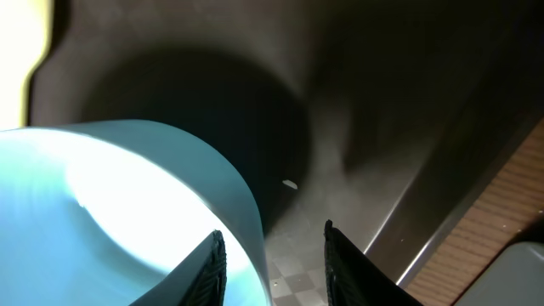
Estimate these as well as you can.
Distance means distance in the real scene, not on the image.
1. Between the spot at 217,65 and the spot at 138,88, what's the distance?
3.5 cm
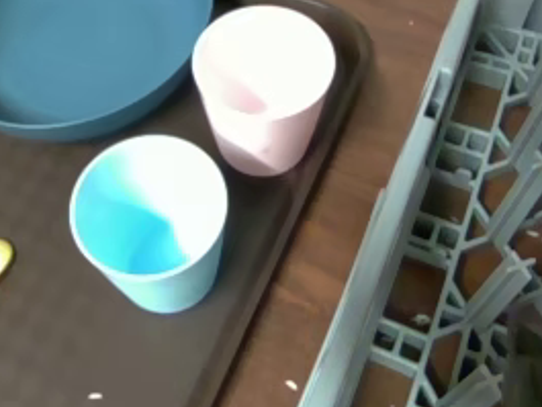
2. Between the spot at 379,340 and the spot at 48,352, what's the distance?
17.9 cm
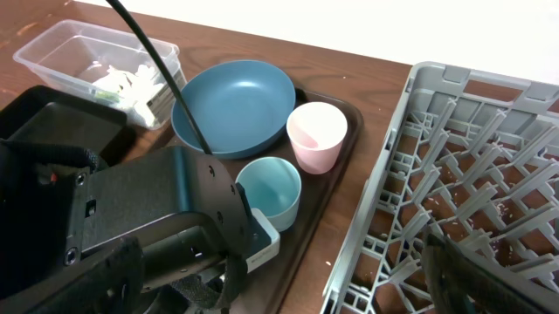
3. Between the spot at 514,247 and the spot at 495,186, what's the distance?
7.7 cm
